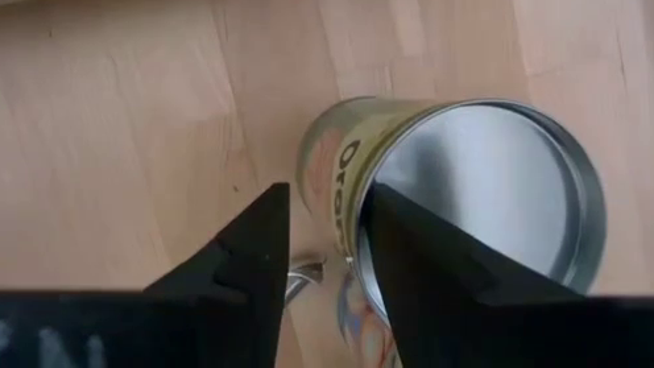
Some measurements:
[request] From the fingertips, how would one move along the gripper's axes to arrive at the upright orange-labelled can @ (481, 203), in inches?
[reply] right by 1.6, down by 0.1 and forward by 0.1
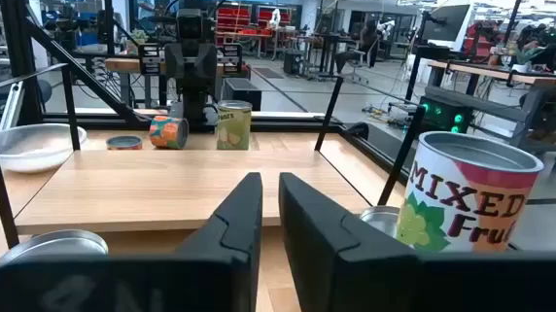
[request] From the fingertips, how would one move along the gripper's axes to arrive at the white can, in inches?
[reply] right by 4.6, down by 1.8 and forward by 2.4
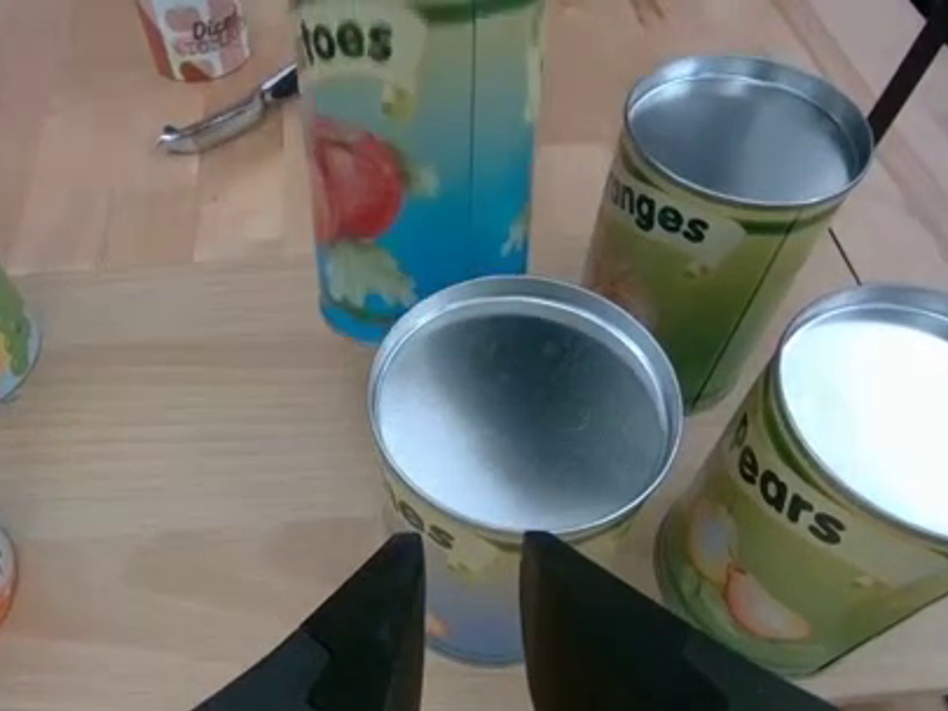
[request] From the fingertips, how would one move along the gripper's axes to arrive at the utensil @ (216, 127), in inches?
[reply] left by 4.5, up by 2.8 and forward by 14.6
